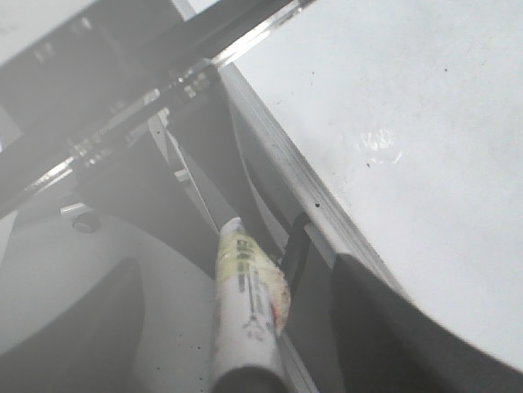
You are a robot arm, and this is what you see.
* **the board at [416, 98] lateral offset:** right 0.103 meters
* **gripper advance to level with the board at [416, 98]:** 0.151 meters
